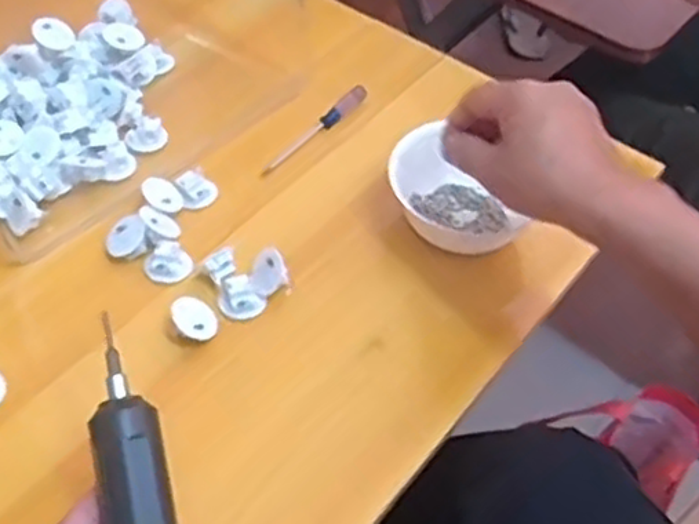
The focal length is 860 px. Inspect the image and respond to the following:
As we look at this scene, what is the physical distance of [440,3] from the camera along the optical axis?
100.3 cm

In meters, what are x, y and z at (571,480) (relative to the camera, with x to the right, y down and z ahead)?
(0.121, 0.120, 0.476)

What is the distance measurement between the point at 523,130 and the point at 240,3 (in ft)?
1.316

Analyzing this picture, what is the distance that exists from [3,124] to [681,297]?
1.613ft

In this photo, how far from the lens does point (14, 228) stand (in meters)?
0.601

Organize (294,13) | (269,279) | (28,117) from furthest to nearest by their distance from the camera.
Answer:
(294,13)
(28,117)
(269,279)

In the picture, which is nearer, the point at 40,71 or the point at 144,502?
the point at 144,502

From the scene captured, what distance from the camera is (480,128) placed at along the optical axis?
55.3 centimetres

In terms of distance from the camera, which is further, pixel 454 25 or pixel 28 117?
pixel 454 25

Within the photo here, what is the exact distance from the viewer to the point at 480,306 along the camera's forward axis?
0.622 metres

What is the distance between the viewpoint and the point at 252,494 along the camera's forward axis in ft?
2.050

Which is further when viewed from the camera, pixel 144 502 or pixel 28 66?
pixel 28 66

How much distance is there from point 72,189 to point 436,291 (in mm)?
281

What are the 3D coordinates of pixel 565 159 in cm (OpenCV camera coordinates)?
(12.1, -5.7, 48.7)

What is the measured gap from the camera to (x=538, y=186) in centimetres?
48.7

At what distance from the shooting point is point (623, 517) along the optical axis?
464 mm

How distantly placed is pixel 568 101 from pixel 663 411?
526 millimetres

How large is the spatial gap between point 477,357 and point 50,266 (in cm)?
31.2

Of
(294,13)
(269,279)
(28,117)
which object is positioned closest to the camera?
(269,279)

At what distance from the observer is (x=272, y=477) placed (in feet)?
2.072

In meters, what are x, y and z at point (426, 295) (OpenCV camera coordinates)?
(0.055, 0.024, 0.618)

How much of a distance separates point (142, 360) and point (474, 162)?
0.893 feet

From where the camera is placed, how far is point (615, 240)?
0.465 meters
